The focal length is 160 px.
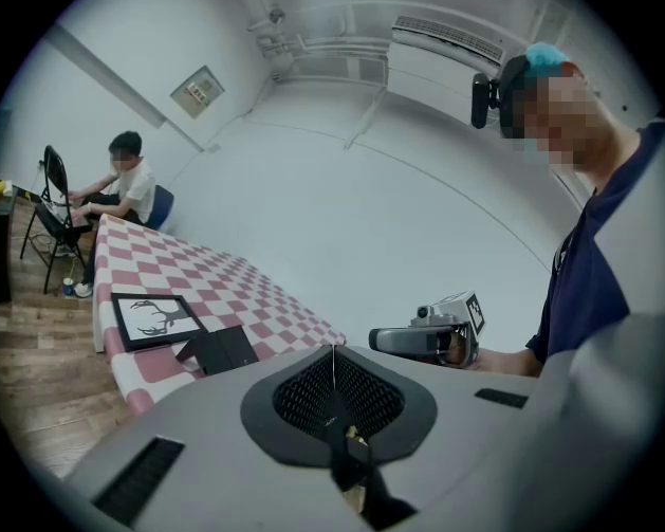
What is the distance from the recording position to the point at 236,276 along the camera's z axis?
30.74 inches

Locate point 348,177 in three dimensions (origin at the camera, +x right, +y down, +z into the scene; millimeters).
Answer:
(124, -696, 1149)

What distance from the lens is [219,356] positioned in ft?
0.71

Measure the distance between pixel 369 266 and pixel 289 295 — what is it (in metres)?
0.58

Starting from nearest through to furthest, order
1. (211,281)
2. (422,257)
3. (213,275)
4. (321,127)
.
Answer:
(211,281) < (213,275) < (422,257) < (321,127)

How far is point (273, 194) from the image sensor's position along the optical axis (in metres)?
1.24

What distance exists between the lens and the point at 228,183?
53.89 inches

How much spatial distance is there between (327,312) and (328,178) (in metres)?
1.02

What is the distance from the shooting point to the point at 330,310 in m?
1.04

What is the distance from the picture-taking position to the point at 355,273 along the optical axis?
3.422 ft

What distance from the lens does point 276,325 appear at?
1.986 feet

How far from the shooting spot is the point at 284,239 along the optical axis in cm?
116.3

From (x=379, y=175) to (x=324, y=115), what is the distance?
3.306ft

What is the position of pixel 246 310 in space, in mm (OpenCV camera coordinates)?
(-331, 172, 564)

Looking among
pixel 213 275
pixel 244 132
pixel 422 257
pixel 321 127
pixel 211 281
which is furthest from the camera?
pixel 244 132

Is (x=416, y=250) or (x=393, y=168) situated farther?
(x=393, y=168)

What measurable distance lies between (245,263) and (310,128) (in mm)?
1449

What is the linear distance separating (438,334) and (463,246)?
1135 millimetres

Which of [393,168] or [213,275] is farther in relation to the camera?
[393,168]

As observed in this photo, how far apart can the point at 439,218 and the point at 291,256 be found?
1.11 m

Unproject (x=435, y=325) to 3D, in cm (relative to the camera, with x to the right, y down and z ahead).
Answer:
(14.8, 8.6, 20.1)

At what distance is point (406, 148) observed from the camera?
1.11m
